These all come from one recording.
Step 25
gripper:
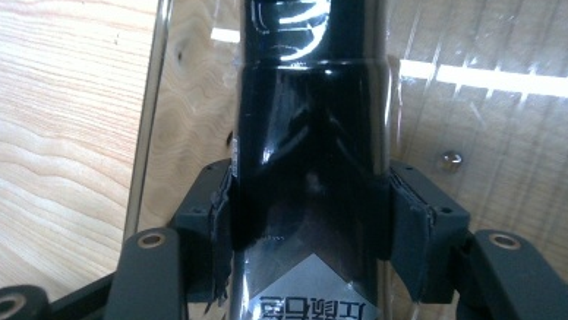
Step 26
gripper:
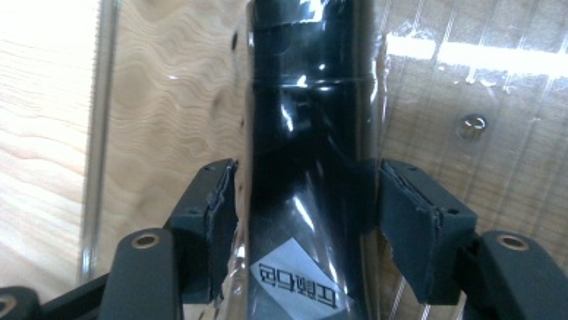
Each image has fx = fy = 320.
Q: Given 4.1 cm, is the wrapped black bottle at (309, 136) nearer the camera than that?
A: No.
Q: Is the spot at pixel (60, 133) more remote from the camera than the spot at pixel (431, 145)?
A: Yes.
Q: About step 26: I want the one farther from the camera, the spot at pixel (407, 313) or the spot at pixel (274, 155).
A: spot at pixel (407, 313)
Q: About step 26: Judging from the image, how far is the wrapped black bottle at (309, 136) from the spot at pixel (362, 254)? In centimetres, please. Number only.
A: 3.3
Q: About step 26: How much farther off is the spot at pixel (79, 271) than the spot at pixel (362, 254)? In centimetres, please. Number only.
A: 11.0
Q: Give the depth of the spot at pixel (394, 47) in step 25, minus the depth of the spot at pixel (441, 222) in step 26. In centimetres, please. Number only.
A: 5.7
